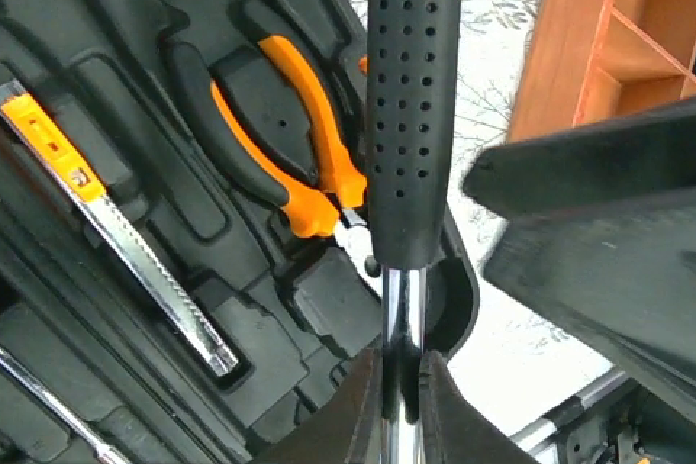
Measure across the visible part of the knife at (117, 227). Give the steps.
Actual span ≈ 12.4 cm
Opposite edges: (0, 85), (234, 369)
Span in pixels = √((234 - 0)² + (369 - 85)²) = 368 px
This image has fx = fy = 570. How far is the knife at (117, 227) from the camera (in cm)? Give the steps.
Distance from the camera = focal length · actual span / span in pixels = 570 · 12.4 / 368 = 19.2 cm
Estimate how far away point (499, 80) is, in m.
0.322
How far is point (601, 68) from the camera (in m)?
0.358
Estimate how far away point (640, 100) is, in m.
0.365
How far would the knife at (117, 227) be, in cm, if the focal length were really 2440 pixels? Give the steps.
Distance from the camera = focal length · actual span / span in pixels = 2440 · 12.4 / 368 = 82.2 cm
